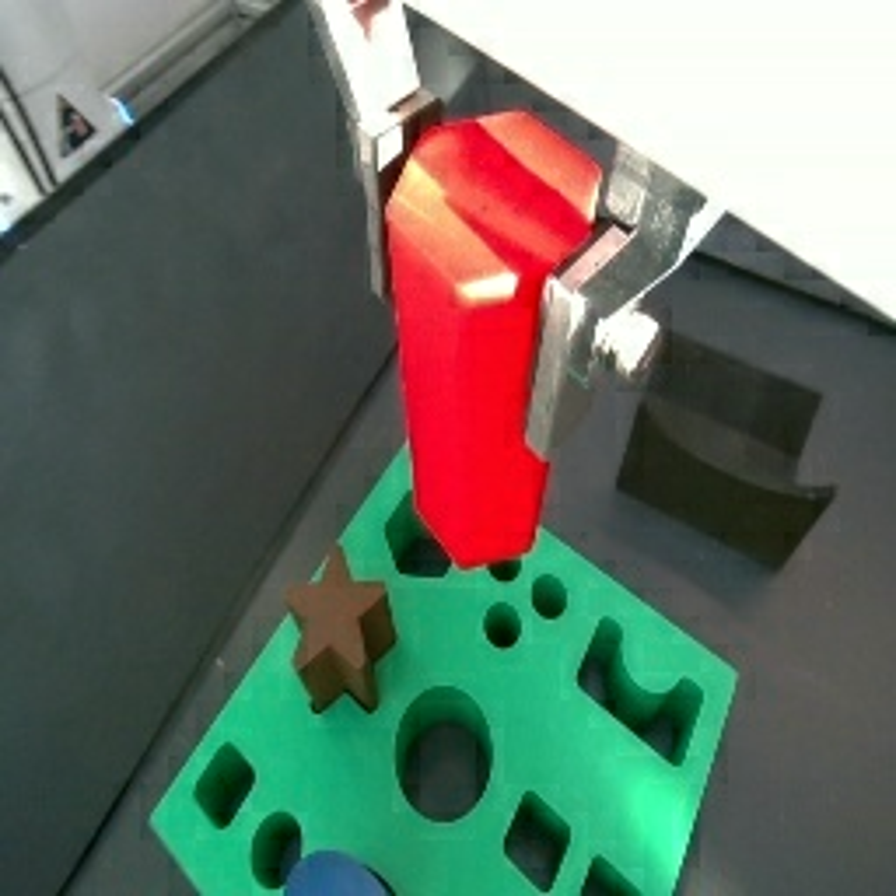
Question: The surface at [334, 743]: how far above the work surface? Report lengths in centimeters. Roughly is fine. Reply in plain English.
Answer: Relative to the work surface, the height of the surface at [334, 743] is 5 cm.

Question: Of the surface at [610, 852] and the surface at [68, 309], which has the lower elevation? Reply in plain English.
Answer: Of the surface at [610, 852] and the surface at [68, 309], the surface at [610, 852] is lower.

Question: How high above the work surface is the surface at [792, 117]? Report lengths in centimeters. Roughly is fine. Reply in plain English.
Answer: Relative to the work surface, the height of the surface at [792, 117] is 32 cm.

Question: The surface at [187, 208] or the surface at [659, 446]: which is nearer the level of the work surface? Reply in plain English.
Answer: Of the surface at [187, 208] and the surface at [659, 446], the surface at [659, 446] is lower.

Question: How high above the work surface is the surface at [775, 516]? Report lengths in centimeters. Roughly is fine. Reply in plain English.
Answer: Measured up from the work surface, the surface at [775, 516] is at 4 cm.

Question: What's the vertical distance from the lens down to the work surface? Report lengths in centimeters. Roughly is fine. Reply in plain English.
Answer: The lens's height over the work surface is 35 cm.

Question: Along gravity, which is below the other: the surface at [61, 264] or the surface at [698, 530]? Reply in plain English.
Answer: Of the surface at [61, 264] and the surface at [698, 530], the surface at [698, 530] is lower.

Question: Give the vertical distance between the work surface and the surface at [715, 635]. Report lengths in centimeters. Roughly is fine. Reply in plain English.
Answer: Relative to the work surface, the height of the surface at [715, 635] is 0 cm.

